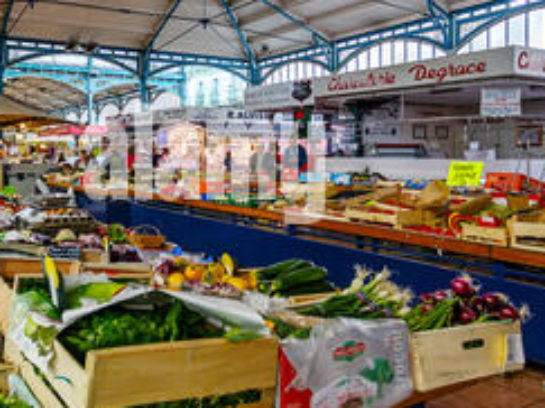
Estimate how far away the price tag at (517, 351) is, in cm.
207.8
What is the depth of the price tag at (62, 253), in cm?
314.5
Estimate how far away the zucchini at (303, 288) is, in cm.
242.8
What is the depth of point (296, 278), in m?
2.445
